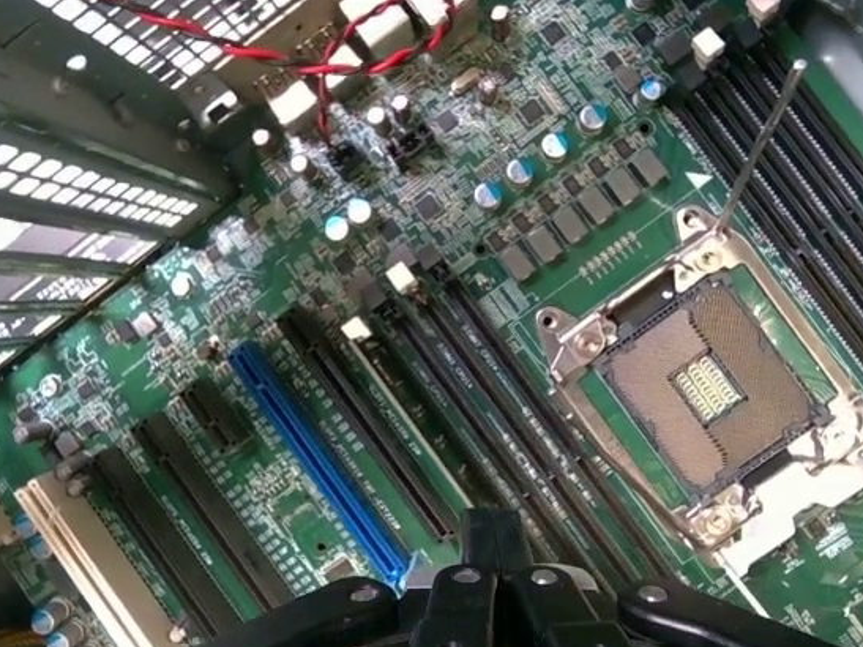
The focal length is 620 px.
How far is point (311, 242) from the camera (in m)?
0.209
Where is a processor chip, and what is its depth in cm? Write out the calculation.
Pixel: (699, 376)
Edges: (658, 314), (764, 461)
Size in pixels = √((764 - 658)² + (461 - 314)²) = 181 px
True size ≈ 5.8 cm
Distance = focal length × true size / size in pixels = 620 × 5.8 / 181 = 19.9 cm
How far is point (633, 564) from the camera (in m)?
0.199
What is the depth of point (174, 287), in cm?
21.0
